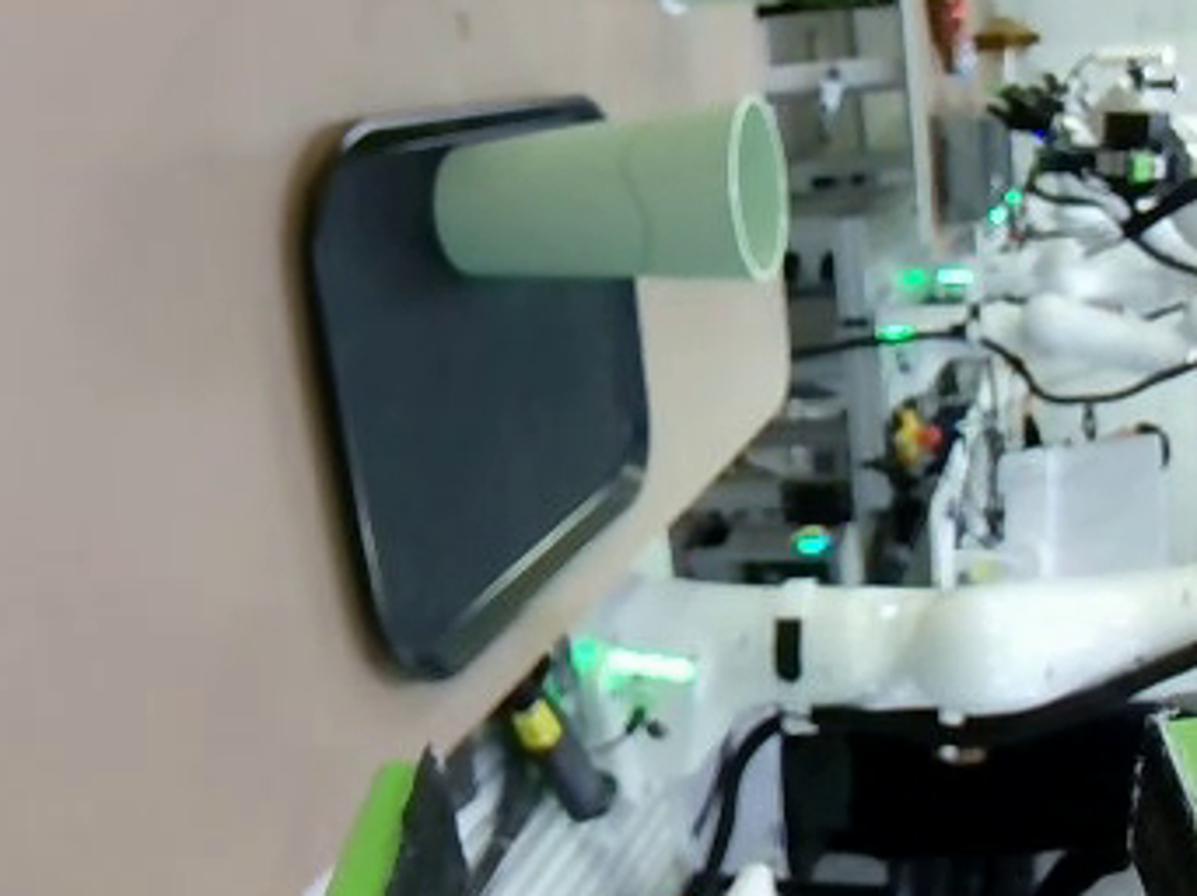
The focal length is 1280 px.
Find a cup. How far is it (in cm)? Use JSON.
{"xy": [663, 194], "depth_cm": 57.1}
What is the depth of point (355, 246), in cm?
55.5
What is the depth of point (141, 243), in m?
0.43
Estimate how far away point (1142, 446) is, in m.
2.64
